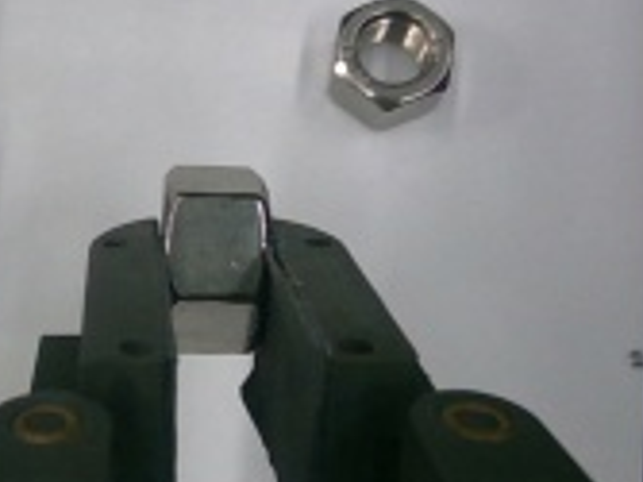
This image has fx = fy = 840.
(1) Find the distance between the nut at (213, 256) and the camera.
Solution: 91 millimetres
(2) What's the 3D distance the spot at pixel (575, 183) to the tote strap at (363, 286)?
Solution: I'd need a view that shows the tote strap, and this one doesn't.
